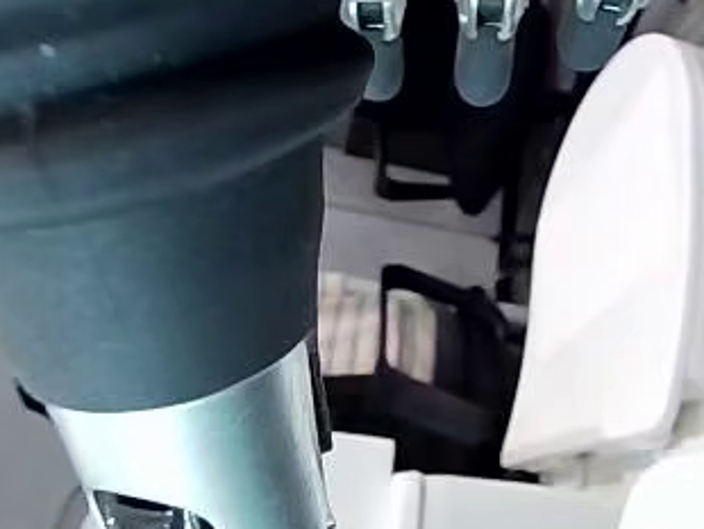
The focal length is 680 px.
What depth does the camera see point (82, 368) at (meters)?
0.063 m

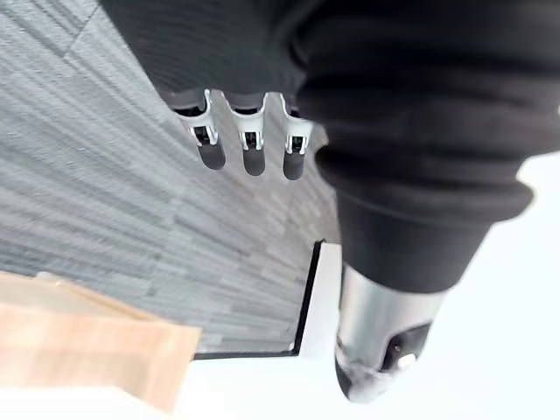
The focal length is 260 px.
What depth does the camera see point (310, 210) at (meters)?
1.466 m

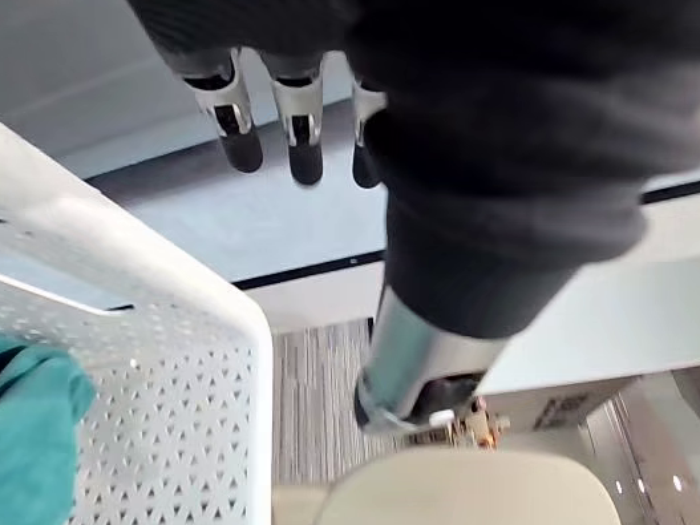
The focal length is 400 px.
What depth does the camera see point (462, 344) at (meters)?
0.078 m

